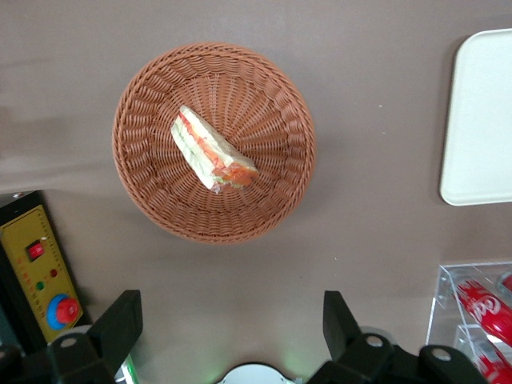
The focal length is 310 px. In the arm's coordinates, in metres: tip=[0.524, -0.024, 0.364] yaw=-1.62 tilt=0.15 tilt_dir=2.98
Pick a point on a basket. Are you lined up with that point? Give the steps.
Basket: pixel (226, 82)
Where the gripper would land: (251, 168)
Gap right in the picture ≈ -0.037 m
Gap up in the picture ≈ 0.118 m
Picture right, in the arm's axes = (cos(yaw), sin(yaw)) = (cos(-1.62), sin(-1.62)) = (-0.049, -0.999)
Picture up, in the arm's axes = (-sin(yaw), cos(yaw)) = (0.999, -0.049)
Move = gap right * picture right + gap up * picture up = -0.037 * (-0.049, -0.999) + 0.118 * (0.999, -0.049) = (0.120, 0.031) m
Target = tip + move = (0.524, -0.024) + (0.120, 0.031) = (0.644, 0.007) m
Distance to move = sqrt(0.120^2 + 0.031^2) = 0.124 m
Lined up (within 0.02 m)? 0.124 >= 0.02, so no
